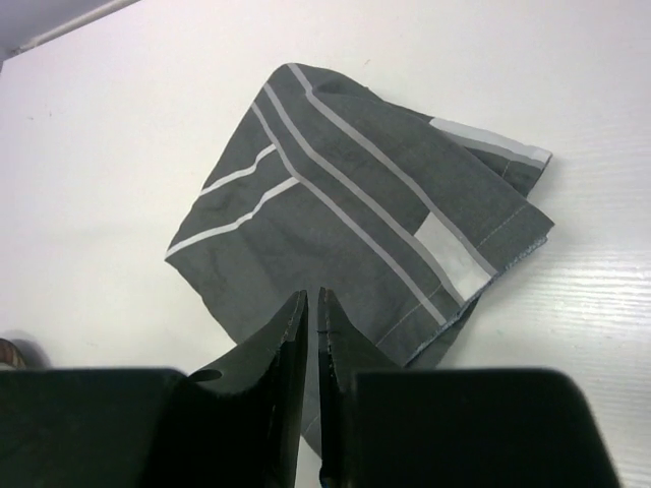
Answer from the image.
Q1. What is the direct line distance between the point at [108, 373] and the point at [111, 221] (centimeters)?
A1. Going straight from the point at [108, 373] to the point at [111, 221] covers 50.7 cm.

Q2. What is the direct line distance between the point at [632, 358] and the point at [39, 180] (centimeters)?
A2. Going straight from the point at [632, 358] to the point at [39, 180] covers 70.6 cm.

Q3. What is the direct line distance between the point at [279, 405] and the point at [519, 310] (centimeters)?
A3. Going straight from the point at [279, 405] to the point at [519, 310] covers 25.3 cm.

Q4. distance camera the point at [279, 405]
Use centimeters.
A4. Along the camera's viewing axis, the point at [279, 405] is 5.3 cm out.

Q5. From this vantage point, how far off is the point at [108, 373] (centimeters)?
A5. From the viewpoint of this photo, the point at [108, 373] is 3.5 cm away.

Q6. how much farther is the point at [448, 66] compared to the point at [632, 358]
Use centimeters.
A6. The camera's distance to the point at [448, 66] is greater than its distance to the point at [632, 358] by 8.8 cm.

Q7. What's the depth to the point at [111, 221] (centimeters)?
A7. The point at [111, 221] lies at roughly 47.9 cm from the camera.

